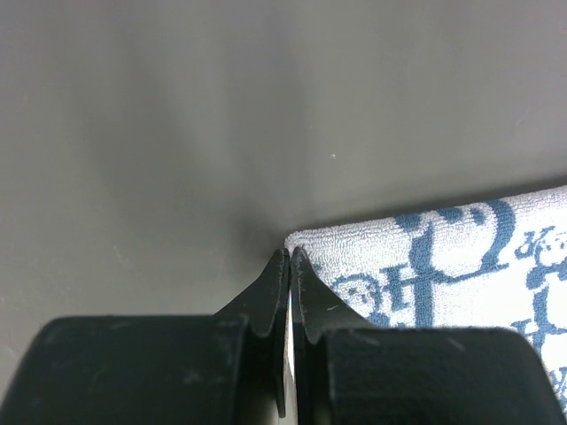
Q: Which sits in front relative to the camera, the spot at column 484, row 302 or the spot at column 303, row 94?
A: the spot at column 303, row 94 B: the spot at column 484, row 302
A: A
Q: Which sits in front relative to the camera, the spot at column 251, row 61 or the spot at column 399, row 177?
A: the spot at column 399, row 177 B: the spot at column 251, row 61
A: B
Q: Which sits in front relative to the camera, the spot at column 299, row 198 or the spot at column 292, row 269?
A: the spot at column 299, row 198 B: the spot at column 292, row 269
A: B
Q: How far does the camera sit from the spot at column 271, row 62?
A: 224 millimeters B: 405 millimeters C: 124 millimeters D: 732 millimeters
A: C
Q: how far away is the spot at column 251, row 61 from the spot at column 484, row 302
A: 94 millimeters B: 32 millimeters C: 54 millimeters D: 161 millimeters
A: D
